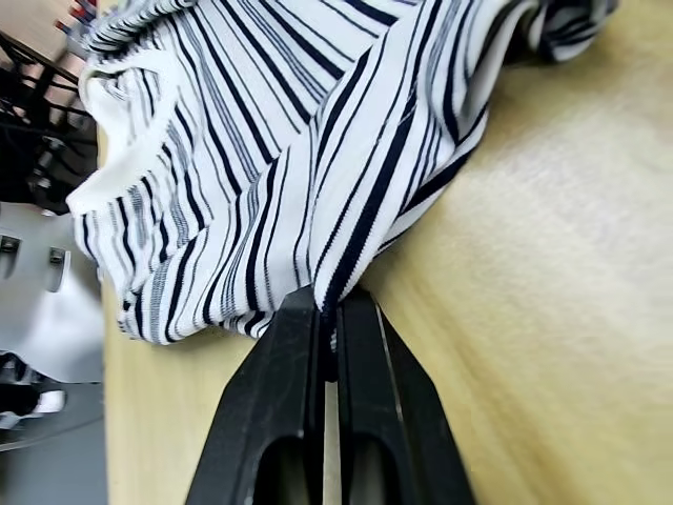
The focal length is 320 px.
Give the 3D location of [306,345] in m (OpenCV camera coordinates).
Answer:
(-0.006, 0.015, 0.066)

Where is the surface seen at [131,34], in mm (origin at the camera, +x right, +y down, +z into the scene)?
(-158, -183, 245)

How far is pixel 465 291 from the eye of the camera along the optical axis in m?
0.08

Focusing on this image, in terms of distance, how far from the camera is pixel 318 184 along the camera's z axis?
9.8 centimetres

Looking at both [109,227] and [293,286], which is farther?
[109,227]

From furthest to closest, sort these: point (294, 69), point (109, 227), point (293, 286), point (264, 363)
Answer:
point (109, 227), point (294, 69), point (293, 286), point (264, 363)

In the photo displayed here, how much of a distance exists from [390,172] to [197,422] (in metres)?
0.11

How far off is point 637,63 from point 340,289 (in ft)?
0.27

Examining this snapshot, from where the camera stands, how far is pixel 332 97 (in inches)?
4.18

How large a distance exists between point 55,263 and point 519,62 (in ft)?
0.79

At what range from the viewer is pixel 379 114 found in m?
0.09

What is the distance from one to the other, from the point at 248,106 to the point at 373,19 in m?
0.06

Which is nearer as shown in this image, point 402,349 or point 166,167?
point 402,349

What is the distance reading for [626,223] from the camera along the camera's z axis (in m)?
0.06

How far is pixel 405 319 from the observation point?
3.23 inches

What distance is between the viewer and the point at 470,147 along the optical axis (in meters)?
0.08

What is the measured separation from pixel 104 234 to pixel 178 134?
0.07 m

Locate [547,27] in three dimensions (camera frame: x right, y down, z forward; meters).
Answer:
(0.049, -0.056, 0.073)

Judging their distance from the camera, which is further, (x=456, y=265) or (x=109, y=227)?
(x=109, y=227)

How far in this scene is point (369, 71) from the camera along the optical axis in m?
0.10

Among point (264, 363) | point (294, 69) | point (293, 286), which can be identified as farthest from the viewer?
point (294, 69)

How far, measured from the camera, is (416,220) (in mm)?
86

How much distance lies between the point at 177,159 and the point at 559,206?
0.17 m
